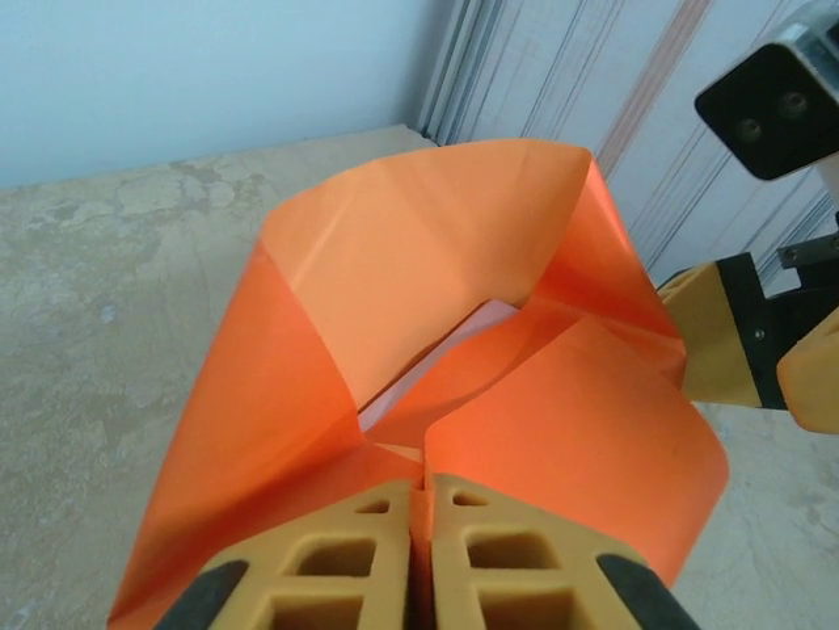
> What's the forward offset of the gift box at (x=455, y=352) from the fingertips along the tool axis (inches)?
around 2.7 in
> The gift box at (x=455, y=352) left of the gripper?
no
